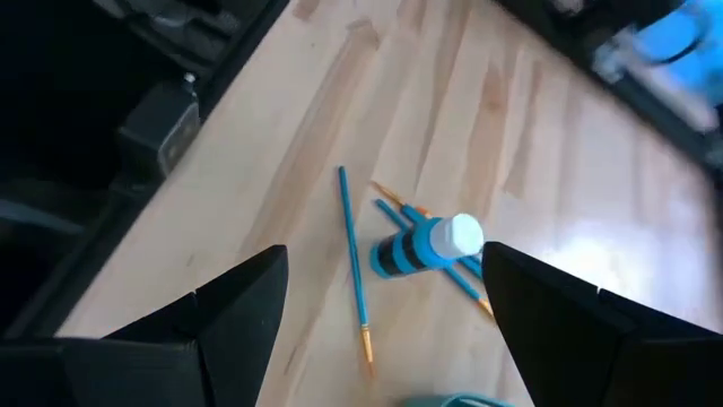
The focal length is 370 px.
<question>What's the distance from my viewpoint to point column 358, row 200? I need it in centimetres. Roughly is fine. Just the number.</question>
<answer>32</answer>
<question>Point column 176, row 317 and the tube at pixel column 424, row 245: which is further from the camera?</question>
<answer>tube at pixel column 424, row 245</answer>
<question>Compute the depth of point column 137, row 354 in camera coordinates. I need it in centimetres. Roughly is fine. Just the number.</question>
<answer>4</answer>
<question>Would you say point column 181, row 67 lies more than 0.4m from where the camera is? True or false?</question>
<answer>false</answer>
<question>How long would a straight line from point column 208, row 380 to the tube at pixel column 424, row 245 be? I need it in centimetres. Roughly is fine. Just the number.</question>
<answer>19</answer>
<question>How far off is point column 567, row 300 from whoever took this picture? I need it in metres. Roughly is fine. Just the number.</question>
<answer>0.07</answer>
